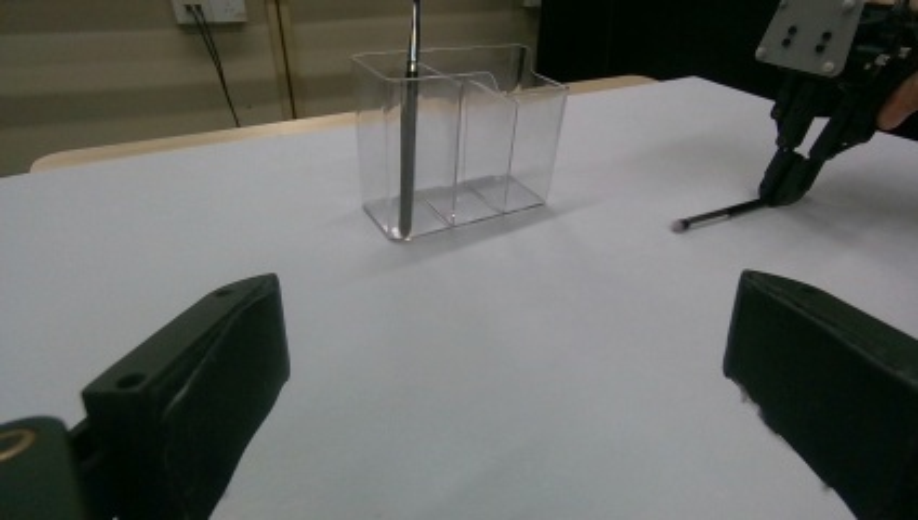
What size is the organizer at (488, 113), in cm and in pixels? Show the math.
Real span ≈ 13.0 cm
Edge pixels: (360, 147), (556, 136)
Span in pixels = √((556 − 360)² + (147 − 136)²) = 196 px
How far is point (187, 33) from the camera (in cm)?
121.7
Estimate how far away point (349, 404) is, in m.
0.198
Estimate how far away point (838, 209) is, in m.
0.371
